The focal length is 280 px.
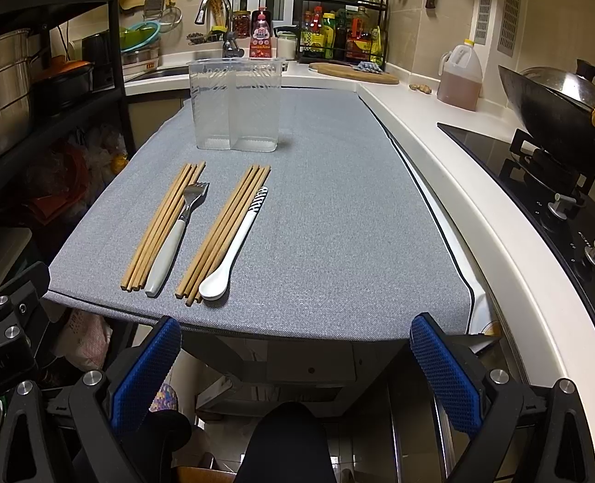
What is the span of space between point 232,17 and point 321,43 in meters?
0.459

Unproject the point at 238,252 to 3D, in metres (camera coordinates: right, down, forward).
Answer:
(-0.058, 0.011, 0.275)

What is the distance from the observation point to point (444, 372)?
7.7cm

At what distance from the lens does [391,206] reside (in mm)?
353

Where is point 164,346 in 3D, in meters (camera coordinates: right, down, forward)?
(-0.050, 0.040, 0.093)

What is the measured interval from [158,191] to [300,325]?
26.7 cm

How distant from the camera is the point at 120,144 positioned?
2.855ft

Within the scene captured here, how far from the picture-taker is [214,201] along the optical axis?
0.338 metres

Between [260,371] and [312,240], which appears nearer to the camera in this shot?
[312,240]

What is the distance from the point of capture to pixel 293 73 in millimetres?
828

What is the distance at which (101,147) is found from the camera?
849 millimetres

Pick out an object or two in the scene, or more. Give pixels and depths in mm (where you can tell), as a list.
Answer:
- grey cloth (340,224): 318 mm
- oil jug (459,71): 674 mm
- clear two-compartment holder (234,103)
- white counter (455,178): 318 mm

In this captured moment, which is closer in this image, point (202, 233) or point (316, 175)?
point (202, 233)

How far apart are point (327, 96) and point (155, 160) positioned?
545 mm

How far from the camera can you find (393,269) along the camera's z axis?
0.269 metres

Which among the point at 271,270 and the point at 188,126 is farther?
the point at 188,126

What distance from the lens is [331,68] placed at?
892mm

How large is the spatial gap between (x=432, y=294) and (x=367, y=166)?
255 mm
